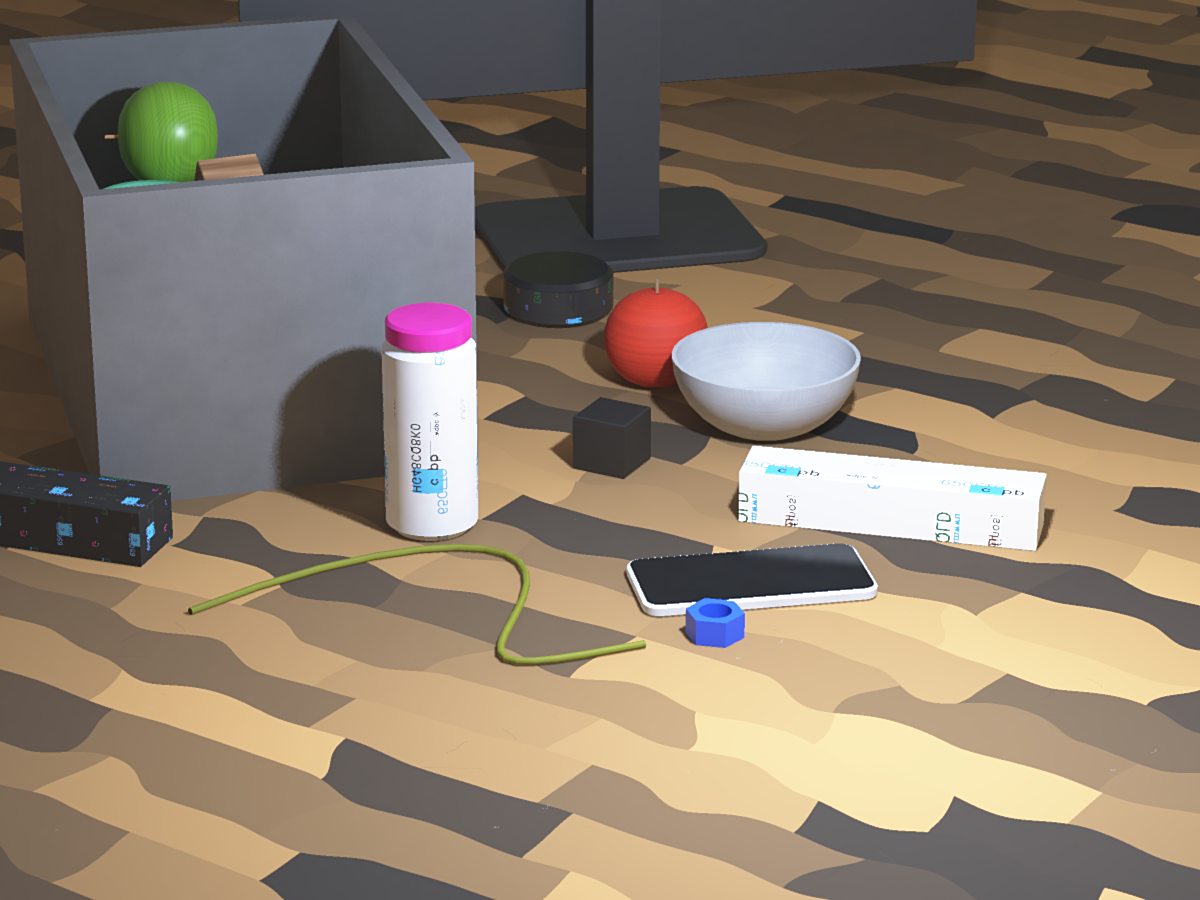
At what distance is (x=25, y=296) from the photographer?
2.595 meters

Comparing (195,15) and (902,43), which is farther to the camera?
(195,15)

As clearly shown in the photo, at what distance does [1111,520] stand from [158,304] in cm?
64.8

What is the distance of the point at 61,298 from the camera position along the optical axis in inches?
91.37

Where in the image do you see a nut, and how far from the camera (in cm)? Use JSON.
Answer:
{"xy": [715, 623], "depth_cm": 202.4}

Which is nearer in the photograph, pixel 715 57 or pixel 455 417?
pixel 455 417

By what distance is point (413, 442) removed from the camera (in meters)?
2.141

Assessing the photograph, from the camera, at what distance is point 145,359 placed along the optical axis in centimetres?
218.9

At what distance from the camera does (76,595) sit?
2097 millimetres

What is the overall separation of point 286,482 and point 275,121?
1.310ft

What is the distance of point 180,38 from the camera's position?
2.494m

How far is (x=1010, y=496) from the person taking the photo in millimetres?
2149

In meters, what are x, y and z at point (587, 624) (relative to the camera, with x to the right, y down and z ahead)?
(-0.008, 0.109, 2.059)

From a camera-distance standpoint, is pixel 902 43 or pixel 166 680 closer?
pixel 166 680

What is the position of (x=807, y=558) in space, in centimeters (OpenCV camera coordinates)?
(13.3, 7.0, 213.0)

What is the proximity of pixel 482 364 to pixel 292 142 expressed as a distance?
0.803ft

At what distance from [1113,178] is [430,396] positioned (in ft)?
3.104

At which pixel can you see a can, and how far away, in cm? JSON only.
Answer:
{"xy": [558, 289], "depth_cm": 251.7}

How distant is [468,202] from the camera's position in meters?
2.212
